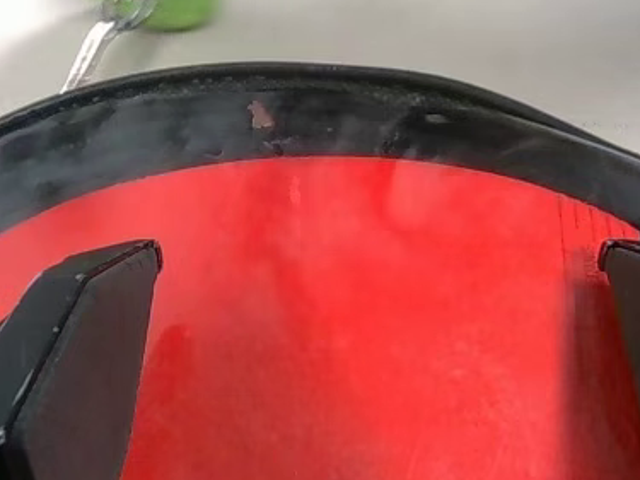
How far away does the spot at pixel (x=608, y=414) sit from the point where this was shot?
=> 0.098 m or so.
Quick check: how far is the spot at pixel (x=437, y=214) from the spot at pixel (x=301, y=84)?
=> The distance is about 0.041 m.
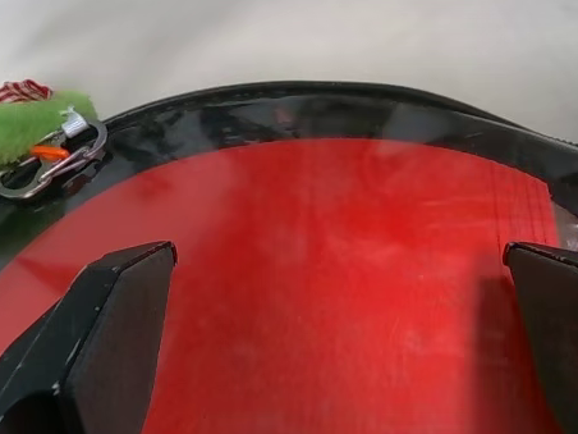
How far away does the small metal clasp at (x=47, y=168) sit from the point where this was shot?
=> 0.150 m or so.
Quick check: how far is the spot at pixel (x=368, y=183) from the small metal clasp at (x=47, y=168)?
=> The distance is about 0.094 m.
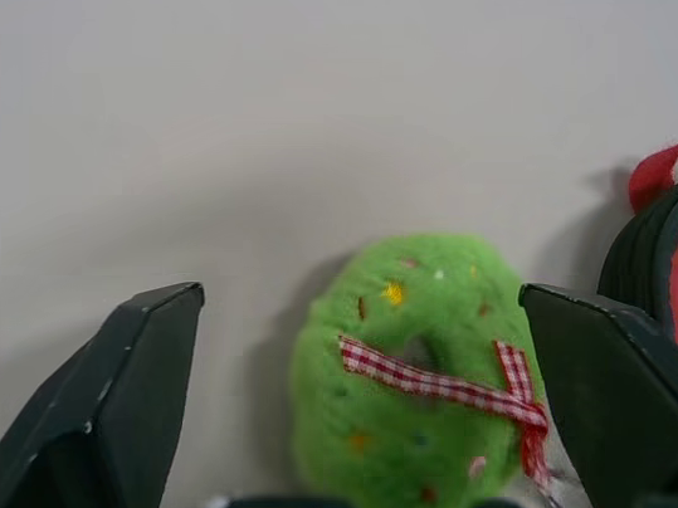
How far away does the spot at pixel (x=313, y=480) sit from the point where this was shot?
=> 0.110 m or so.
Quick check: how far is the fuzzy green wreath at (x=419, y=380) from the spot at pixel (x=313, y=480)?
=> The distance is about 0.033 m.
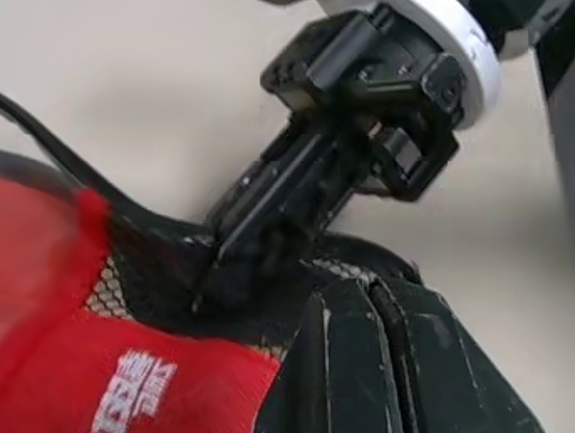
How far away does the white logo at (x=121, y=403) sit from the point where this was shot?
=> 0.180 m or so.
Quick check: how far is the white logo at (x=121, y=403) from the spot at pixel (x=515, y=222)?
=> The distance is about 0.199 m.
